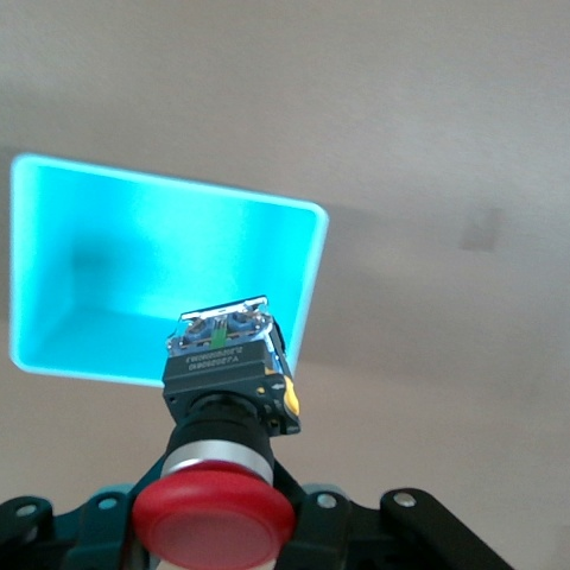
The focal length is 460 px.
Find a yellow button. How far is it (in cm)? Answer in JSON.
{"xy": [291, 403], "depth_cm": 13.7}
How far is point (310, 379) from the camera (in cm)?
33.0
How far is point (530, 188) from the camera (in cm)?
29.3
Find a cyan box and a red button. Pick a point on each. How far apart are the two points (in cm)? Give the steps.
Cyan box: at (120, 249), depth: about 28.7 cm
Red button: at (207, 517), depth: about 9.8 cm
Difference in the image plane: about 10.3 cm
Depth difference = 28.7 - 9.8 = 18.9 cm
Total distance = sqrt(difference in the image plane^2 + depth difference^2) = sqrt(10.3^2 + 18.9^2) = 21.5 cm
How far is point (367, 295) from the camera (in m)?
0.311
